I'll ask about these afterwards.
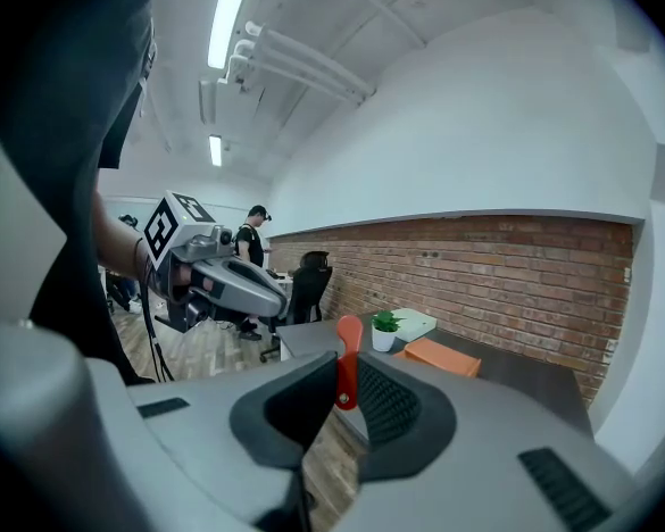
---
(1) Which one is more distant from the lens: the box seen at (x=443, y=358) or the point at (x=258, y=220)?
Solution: The point at (x=258, y=220)
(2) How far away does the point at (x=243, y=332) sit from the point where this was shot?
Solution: Roughly 6.8 ft
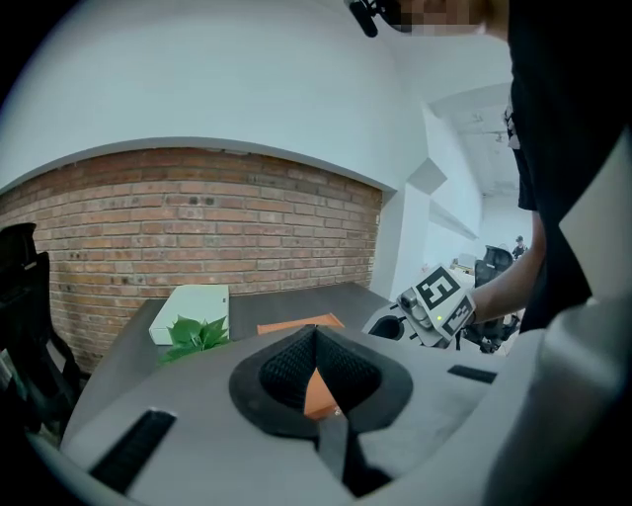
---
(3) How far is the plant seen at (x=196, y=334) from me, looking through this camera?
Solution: Roughly 0.8 ft
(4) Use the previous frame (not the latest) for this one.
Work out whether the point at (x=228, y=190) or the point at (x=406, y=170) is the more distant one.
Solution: The point at (x=228, y=190)
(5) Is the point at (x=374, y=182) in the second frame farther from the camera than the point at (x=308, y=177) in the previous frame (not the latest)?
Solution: Nope
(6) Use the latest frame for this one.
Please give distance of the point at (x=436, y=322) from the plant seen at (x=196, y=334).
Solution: Roughly 1.4 ft
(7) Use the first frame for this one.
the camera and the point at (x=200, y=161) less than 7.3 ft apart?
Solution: Nope
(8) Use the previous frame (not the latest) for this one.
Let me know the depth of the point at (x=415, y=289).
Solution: Roughly 3.6 ft
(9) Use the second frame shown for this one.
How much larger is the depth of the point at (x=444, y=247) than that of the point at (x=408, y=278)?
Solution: Roughly 3.1 ft
